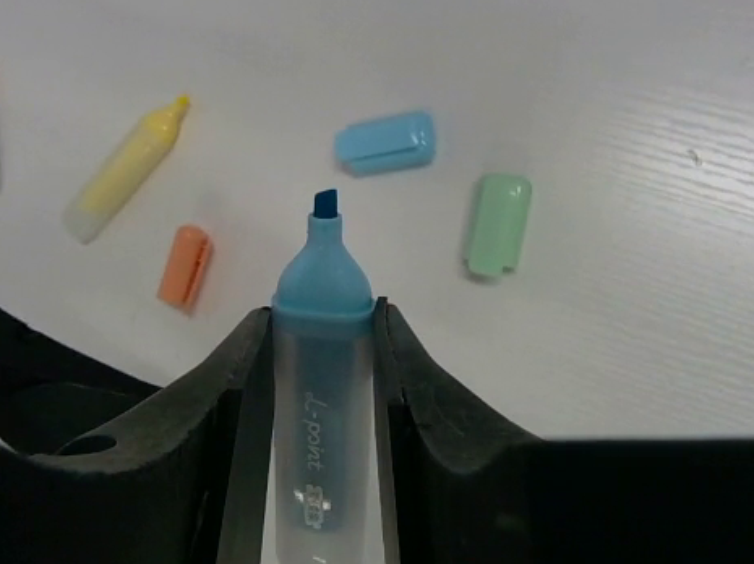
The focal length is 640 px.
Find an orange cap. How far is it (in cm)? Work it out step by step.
Location: (187, 264)
Edge pixels: (173, 307), (198, 227)
Size in the image = √((198 - 173)² + (307 - 227)²) = 84 px
Real size ≈ 4.3 cm
Depth = focal length · real size / size in the image = 640 · 4.3 / 84 = 32.8 cm
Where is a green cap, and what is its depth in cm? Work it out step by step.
Location: (498, 224)
Edge pixels: (486, 277), (507, 174)
Size in the image = √((507 - 486)² + (277 - 174)²) = 105 px
Real size ≈ 4.5 cm
Depth = focal length · real size / size in the image = 640 · 4.5 / 105 = 27.4 cm
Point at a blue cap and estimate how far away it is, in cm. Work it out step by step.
Location: (385, 143)
Edge pixels: (335, 153), (435, 135)
Size in the image = √((435 - 335)² + (153 - 135)²) = 102 px
Real size ≈ 4.8 cm
Depth = focal length · real size / size in the image = 640 · 4.8 / 102 = 30.1 cm
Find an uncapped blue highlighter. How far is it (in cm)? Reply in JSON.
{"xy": [317, 405], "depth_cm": 14.7}
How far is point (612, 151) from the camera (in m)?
0.273
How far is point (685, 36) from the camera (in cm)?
26.7
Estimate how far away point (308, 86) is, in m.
0.328
